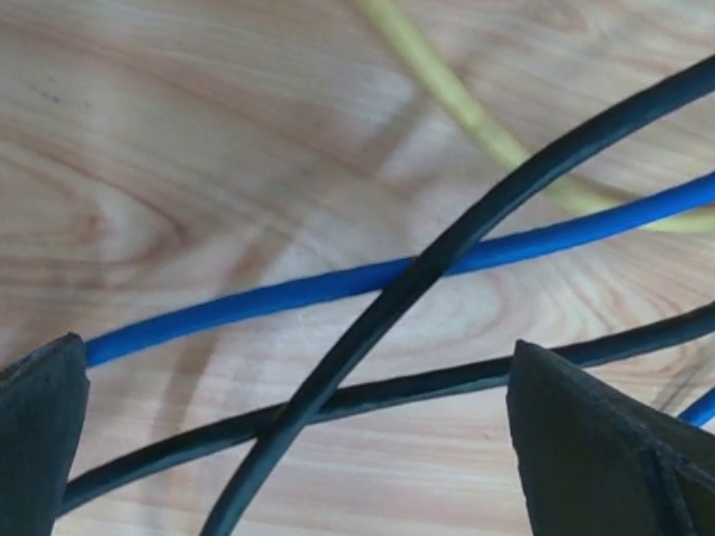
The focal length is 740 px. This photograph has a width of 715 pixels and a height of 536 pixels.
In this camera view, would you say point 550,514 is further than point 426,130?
No

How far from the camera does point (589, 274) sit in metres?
0.196

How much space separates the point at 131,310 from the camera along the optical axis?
6.38 inches

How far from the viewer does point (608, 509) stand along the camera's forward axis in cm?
10.4

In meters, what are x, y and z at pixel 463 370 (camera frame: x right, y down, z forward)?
(0.026, 0.025, 0.182)

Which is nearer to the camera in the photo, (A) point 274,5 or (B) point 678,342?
(A) point 274,5

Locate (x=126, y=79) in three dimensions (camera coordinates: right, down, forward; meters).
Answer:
(-0.045, -0.037, 0.140)

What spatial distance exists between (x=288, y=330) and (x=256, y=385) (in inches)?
0.66

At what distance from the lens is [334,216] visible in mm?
167

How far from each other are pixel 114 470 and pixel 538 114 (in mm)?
127

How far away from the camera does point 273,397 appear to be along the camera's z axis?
0.184 m

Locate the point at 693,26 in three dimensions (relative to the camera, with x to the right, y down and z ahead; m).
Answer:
(0.076, -0.055, 0.172)

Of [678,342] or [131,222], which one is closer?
[131,222]

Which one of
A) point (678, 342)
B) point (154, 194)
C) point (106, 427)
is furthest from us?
point (678, 342)

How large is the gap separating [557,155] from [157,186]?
8.1 cm

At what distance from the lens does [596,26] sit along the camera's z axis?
16.5cm

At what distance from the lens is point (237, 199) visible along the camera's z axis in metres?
0.158

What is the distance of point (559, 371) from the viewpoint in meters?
0.126

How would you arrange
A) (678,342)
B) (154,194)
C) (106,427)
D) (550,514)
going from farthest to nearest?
(678,342), (106,427), (154,194), (550,514)

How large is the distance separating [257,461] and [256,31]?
0.091 metres

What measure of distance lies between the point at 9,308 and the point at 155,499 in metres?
0.066

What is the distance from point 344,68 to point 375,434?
0.098 m

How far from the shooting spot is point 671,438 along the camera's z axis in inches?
3.90
